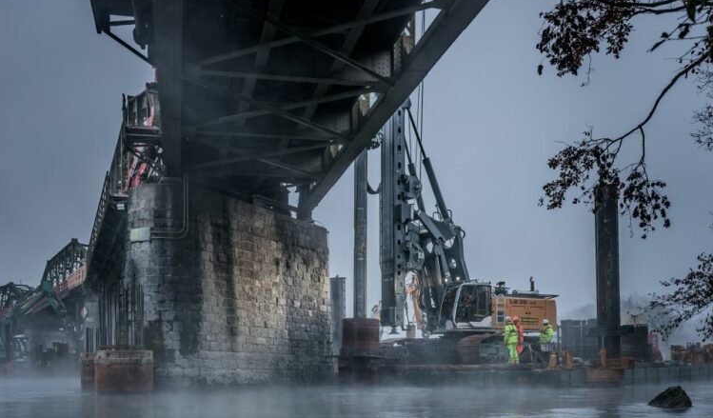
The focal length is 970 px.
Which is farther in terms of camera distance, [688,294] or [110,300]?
[110,300]

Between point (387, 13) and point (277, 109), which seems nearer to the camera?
point (387, 13)

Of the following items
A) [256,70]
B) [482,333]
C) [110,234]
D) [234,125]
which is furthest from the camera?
[110,234]

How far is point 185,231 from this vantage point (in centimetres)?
2780

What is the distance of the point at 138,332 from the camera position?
27.3 m

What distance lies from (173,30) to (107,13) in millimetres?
4110

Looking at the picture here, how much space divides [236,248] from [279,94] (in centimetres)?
727

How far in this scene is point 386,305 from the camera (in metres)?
29.9

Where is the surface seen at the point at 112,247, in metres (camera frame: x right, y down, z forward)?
(-10.94, 1.71, 43.53)

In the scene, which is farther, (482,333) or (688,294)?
(482,333)

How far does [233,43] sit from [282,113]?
2.75m

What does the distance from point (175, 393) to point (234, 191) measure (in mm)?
8502

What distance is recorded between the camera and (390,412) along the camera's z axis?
665 inches

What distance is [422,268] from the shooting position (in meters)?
32.3

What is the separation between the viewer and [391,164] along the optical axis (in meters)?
30.2

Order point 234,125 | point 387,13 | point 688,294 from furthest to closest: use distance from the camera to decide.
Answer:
point 234,125 → point 387,13 → point 688,294

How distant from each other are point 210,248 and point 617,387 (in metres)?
13.0

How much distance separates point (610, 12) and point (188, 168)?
2108cm

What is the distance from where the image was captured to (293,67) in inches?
857

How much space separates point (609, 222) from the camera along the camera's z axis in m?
30.1

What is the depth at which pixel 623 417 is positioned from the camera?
15829mm

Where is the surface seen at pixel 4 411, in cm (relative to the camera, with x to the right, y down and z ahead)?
(-703, 404, 1933)

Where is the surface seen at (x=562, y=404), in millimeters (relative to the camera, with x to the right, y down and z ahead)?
(4267, 4050, 20139)
